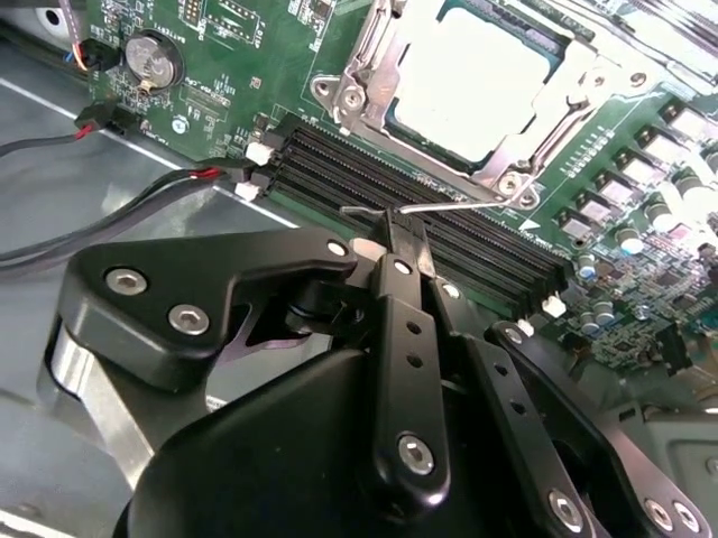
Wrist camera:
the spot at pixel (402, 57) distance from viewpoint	15.0 cm.
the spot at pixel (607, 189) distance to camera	16.5 cm.
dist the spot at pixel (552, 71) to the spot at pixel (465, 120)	3.2 cm.
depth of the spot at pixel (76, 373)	7.2 cm.
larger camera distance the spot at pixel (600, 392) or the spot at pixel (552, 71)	The spot at pixel (600, 392).
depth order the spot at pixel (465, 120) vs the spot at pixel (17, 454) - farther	The spot at pixel (465, 120).
